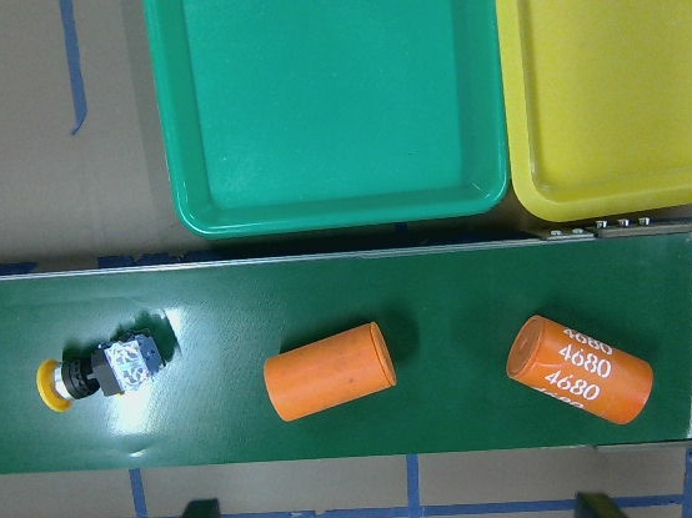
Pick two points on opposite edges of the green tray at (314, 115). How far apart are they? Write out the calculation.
True span ≈ 24.8 cm
Opposite edges: (161, 121), (501, 91)
Span in pixels = √((501 − 161)² + (121 − 91)²) = 341 px
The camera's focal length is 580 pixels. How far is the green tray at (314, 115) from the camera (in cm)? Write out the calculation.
Distance from the camera = focal length × true span ÷ span in pixels = 580 × 24.8 ÷ 341 = 42.2 cm
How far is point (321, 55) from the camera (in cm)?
43.4
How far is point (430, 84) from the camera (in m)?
0.436
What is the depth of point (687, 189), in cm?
42.0
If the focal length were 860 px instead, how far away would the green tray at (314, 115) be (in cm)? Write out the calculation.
Distance from the camera = focal length × true span ÷ span in pixels = 860 × 24.8 ÷ 341 = 62.5 cm
